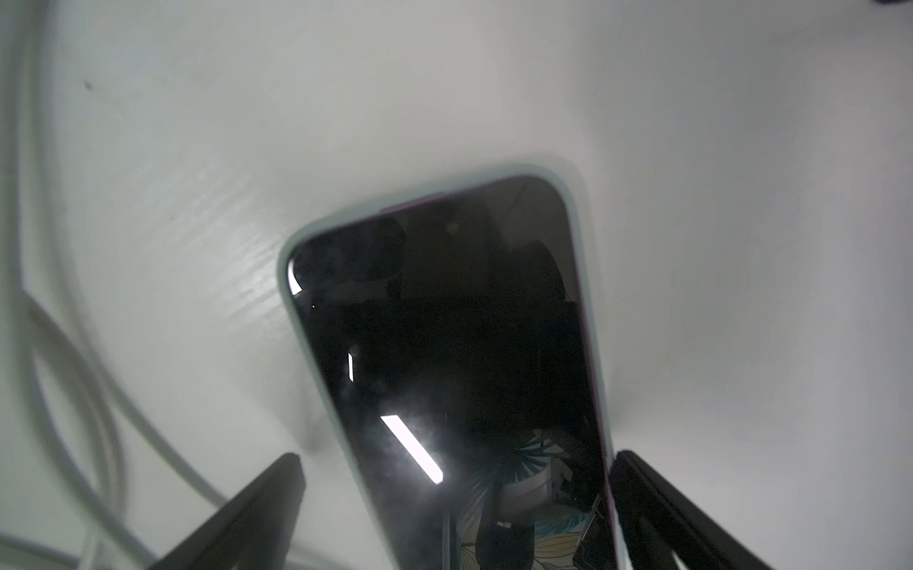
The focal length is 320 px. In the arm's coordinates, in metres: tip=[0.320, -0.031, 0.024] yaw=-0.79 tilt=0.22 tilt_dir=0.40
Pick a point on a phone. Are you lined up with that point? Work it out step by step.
Phone: pixel (435, 291)
Where the gripper would land: (455, 455)
Offset right in the picture: about -0.004 m
Offset up in the picture: about 0.049 m
Picture right, in the arm's axes = (cos(yaw), sin(yaw)) = (cos(-0.79), sin(-0.79)) = (0.704, -0.710)
Picture up, in the arm's axes = (-sin(yaw), cos(yaw)) = (0.710, 0.704)
Move = offset right * picture right + offset up * picture up = -0.004 * (0.704, -0.710) + 0.049 * (0.710, 0.704) = (0.032, 0.037) m
Target = tip + move = (0.320, -0.031) + (0.032, 0.037) = (0.352, 0.006) m
Length of the move = sqrt(0.032^2 + 0.037^2) = 0.049 m
Lined up (within 0.02 m)? 0.049 >= 0.02, so no
